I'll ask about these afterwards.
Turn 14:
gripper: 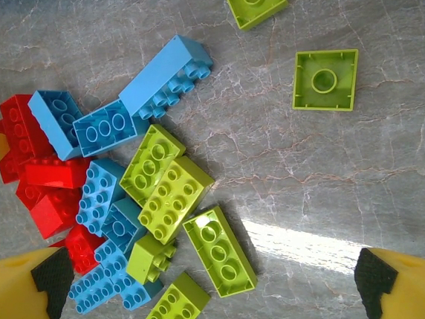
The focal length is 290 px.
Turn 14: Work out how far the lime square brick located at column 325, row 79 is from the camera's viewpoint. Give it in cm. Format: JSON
{"estimate_cm": 16.6}

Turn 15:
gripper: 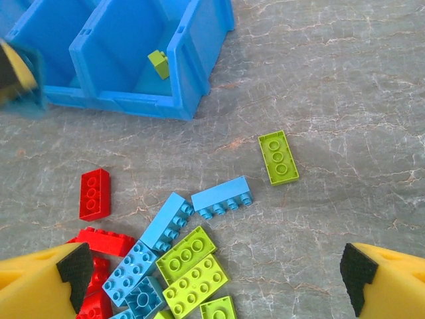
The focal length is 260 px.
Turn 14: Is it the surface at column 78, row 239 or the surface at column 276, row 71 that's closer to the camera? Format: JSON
{"estimate": "surface at column 276, row 71"}

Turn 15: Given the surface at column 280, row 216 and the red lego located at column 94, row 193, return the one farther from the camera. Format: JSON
{"estimate": "red lego located at column 94, row 193"}

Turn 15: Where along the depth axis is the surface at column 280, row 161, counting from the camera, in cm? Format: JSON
{"estimate_cm": 30.2}

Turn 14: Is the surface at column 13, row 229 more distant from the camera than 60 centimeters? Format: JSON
{"estimate": false}

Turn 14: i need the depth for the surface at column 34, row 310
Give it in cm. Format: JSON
{"estimate_cm": 7.7}

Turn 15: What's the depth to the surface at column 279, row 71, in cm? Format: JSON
{"estimate_cm": 37.5}

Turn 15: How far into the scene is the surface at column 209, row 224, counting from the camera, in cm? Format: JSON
{"estimate_cm": 30.4}

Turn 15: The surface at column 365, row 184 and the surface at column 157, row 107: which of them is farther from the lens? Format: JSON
{"estimate": "surface at column 157, row 107"}

